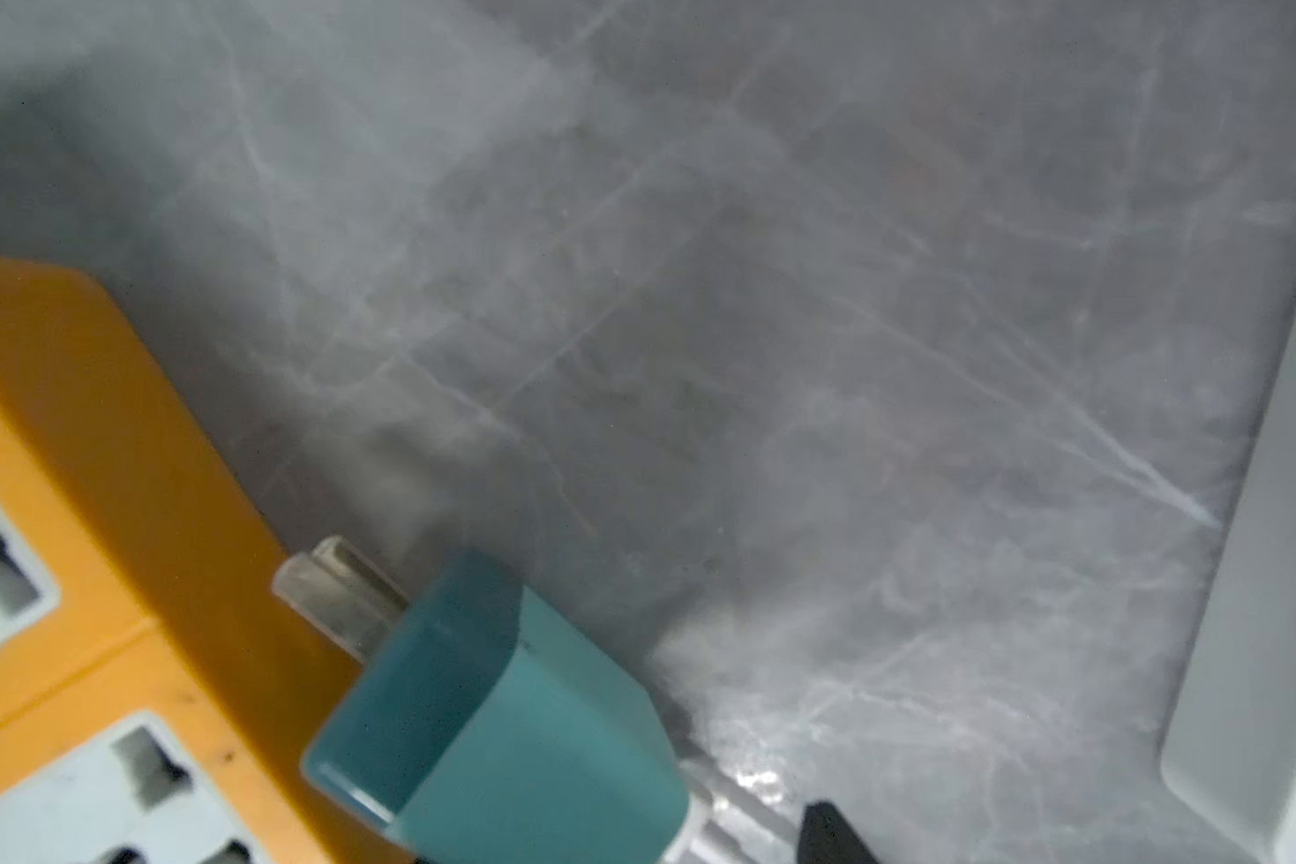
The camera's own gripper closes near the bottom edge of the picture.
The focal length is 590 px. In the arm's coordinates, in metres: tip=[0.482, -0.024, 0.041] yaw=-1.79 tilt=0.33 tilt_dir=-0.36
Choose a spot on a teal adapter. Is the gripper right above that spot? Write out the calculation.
Teal adapter: pixel (513, 755)
Going straight down, the gripper lands at: (623, 753)
Error right in the picture: about -0.015 m
Error up in the picture: about 0.022 m
Picture right, in the arm's axes = (cos(yaw), sin(yaw)) = (cos(-1.79), sin(-1.79)) = (-0.217, -0.976)
Picture up, in the arm's axes = (-sin(yaw), cos(yaw)) = (0.976, -0.217)
Move = error right * picture right + error up * picture up = -0.015 * (-0.217, -0.976) + 0.022 * (0.976, -0.217) = (0.025, 0.010) m
Target = tip + move = (0.482, -0.024) + (0.025, 0.010) = (0.507, -0.014) m
Length of the move = sqrt(0.025^2 + 0.010^2) = 0.027 m
Lined up (within 0.02 m)? 0.027 >= 0.02, so no
